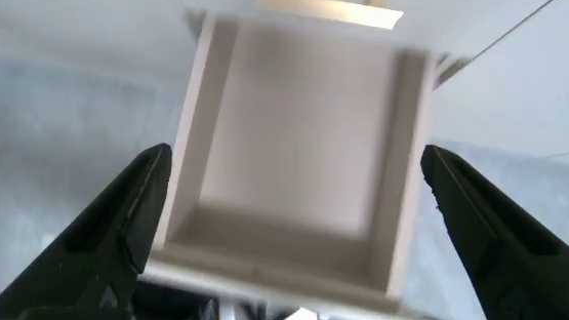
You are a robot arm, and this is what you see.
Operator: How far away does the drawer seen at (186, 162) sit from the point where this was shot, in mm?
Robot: 503mm
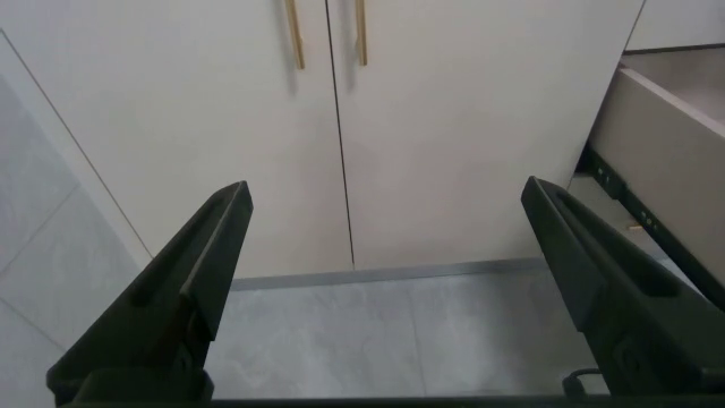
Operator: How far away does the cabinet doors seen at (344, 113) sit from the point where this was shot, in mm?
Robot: 546mm
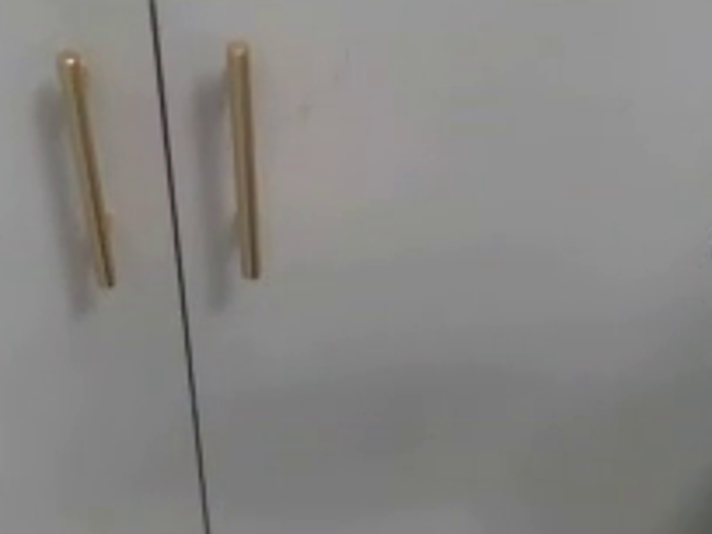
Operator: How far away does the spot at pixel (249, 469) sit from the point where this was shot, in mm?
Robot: 782mm
